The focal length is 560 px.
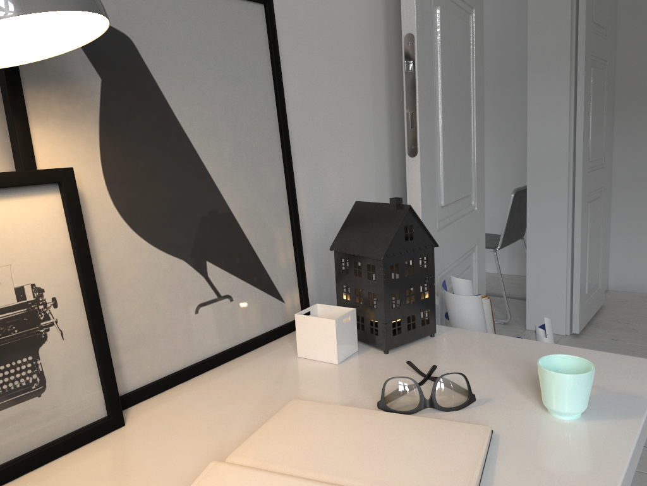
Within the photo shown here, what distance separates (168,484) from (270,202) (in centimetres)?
54

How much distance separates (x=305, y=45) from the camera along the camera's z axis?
3.86 feet

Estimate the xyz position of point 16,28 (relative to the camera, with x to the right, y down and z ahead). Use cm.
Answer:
(-32, -22, 58)

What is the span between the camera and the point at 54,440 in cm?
66

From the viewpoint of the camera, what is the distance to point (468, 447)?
60 centimetres

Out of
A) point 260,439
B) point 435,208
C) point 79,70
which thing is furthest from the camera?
point 435,208

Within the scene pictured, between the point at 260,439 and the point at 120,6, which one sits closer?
the point at 260,439

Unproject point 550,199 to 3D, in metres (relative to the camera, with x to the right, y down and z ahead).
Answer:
(1.22, -0.22, 3.02)

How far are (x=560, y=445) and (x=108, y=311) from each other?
23.1 inches

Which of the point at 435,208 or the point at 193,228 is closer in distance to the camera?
the point at 193,228

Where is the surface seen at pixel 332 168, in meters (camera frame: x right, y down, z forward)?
(0.02, -0.16, 1.28)

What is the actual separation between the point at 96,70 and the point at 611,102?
12.2 ft

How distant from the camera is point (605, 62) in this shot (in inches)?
125

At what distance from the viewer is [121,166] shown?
0.78m

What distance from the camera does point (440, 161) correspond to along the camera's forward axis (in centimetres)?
144

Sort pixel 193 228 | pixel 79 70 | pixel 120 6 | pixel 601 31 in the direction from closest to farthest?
pixel 79 70 < pixel 120 6 < pixel 193 228 < pixel 601 31

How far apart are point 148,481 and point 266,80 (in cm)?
69

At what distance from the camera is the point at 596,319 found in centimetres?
333

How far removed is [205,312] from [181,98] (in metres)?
0.33

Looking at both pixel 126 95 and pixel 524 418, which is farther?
pixel 126 95

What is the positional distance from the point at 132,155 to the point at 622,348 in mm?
2825

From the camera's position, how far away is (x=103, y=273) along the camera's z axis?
754 mm

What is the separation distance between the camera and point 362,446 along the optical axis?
2.01 feet
